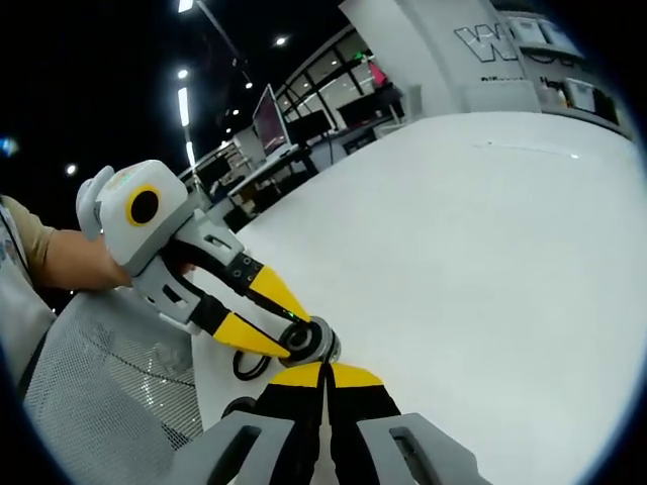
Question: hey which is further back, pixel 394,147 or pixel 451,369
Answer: Pixel 394,147.

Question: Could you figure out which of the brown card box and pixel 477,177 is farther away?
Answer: Not found.

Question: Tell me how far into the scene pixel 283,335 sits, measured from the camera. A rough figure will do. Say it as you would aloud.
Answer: Fourteen centimetres.

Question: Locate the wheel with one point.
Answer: 311,341

